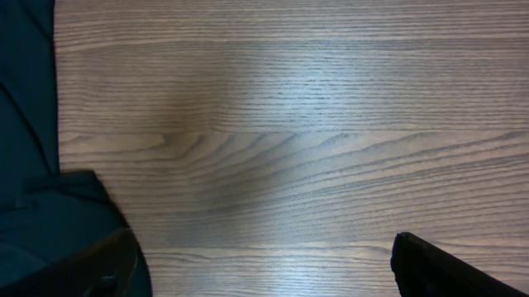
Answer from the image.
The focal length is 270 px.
how far left or right do the fingers have to go to be in line with the black garment located at column 59, row 214
A rough figure will do. Spell it out.
Answer: Two hundred five millimetres to the left.
how far do the fingers have to go forward to get to the black garment located at column 59, row 214
A rough figure will do. Spell it out.
Answer: One hundred thirty-eight millimetres.
